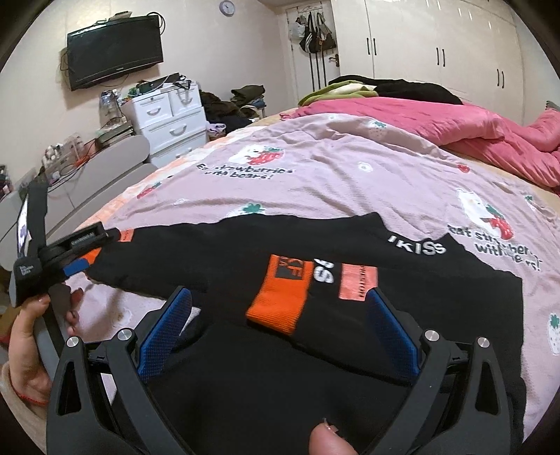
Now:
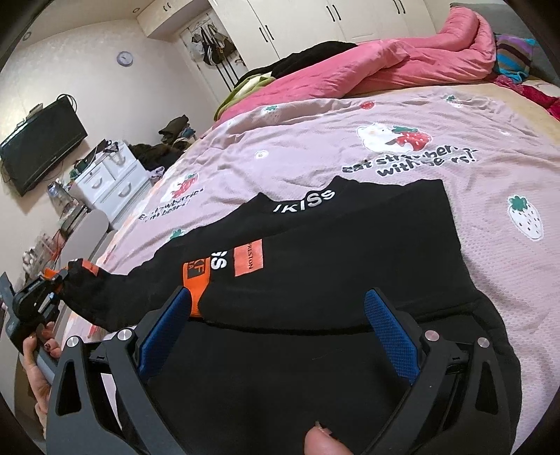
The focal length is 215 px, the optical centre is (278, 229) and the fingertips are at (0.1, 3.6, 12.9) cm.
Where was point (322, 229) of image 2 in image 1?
[435, 284]
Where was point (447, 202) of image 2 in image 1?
[522, 301]
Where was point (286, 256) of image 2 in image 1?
[394, 296]
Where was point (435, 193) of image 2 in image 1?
[516, 288]
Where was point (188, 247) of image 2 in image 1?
[271, 234]
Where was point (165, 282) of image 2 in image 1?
[228, 263]
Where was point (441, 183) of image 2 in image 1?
[521, 282]
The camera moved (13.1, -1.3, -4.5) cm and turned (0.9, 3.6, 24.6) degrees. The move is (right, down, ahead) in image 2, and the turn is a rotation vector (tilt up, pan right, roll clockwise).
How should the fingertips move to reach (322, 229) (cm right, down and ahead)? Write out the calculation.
In image 1: (435, 284)
Lens distortion: too large to triangulate
Estimated depth ≈ 25.4 cm
Right of the camera = (x - centre x) × depth / focal length = (322 - 278) × 25.4 / 215 = 5.2 cm
Down from the camera = (y - centre y) × depth / focal length = (229 - 229) × 25.4 / 215 = 0.0 cm
From the fingertips = (right, down, depth) - fingertips = (5.2, 0.0, 25.4) - (0.1, 3.6, 12.9) = (5.1, -3.6, 12.5) cm
Between the fingers? no
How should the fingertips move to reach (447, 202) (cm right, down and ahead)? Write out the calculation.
In image 1: (522, 301)
Lens distortion: too large to triangulate
Estimated depth ≈ 19.3 cm
Right of the camera ≈ 19.9 cm
Down from the camera ≈ -3.3 cm
From the fingertips = (right, down, depth) - fingertips = (19.9, -3.3, 19.3) - (0.1, 3.6, 12.9) = (19.8, -6.9, 6.4) cm
Between the fingers? no
